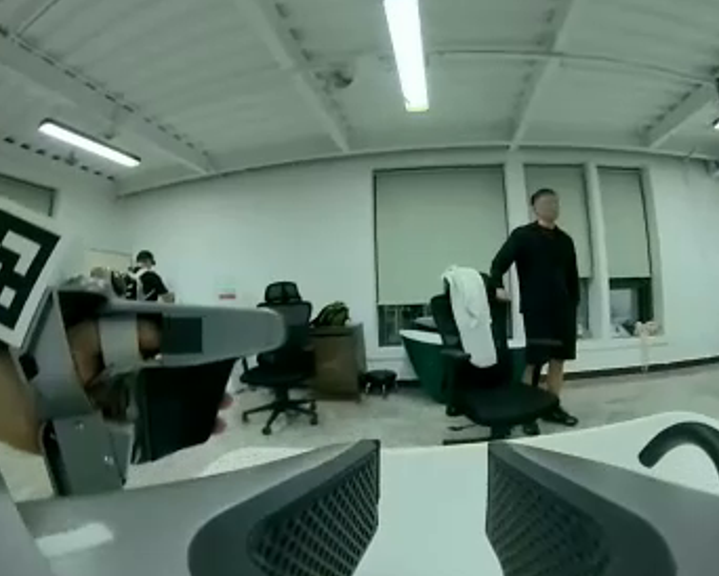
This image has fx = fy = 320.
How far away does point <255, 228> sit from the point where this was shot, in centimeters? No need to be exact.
About 390 centimeters.
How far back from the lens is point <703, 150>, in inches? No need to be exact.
Close to 87 inches.
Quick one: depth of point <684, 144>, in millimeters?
2297 millimeters, roughly.
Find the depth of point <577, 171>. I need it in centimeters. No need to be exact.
I'd say 298 centimeters.
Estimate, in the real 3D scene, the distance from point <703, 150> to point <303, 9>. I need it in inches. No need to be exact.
Roughly 175 inches.
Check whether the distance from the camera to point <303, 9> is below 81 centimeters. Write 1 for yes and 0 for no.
0
